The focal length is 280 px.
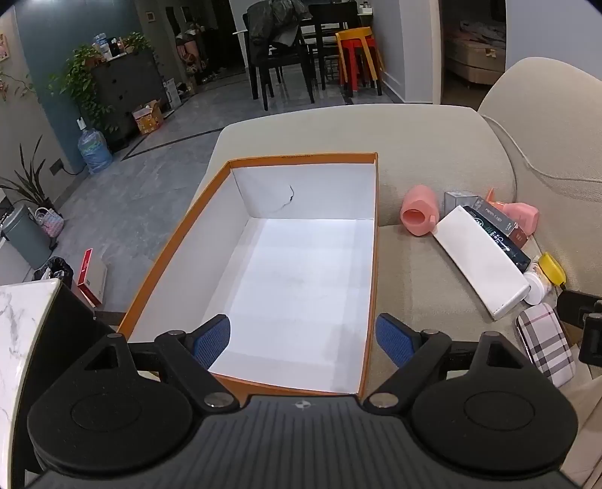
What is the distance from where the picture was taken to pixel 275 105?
6.879 feet

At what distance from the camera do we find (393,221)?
1.397ft

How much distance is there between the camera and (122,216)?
1372mm

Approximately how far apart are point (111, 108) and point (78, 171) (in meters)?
0.70

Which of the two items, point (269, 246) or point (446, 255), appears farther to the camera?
point (269, 246)

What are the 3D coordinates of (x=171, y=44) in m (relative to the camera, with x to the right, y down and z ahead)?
(-2.191, -3.437, 3.289)

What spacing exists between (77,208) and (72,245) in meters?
0.56

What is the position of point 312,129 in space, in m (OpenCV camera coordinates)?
(0.015, -0.230, 0.488)

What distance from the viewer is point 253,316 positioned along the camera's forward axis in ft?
1.07

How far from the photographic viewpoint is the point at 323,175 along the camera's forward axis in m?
0.37

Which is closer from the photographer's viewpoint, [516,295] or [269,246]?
[516,295]

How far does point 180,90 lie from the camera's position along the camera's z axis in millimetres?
3325

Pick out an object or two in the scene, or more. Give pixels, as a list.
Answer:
- empty box [371, 263]

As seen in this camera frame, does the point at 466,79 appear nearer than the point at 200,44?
Yes

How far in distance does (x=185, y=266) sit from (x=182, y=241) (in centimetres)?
2.8

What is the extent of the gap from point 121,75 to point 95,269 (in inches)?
97.64

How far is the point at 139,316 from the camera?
229 millimetres

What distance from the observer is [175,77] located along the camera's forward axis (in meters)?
3.28
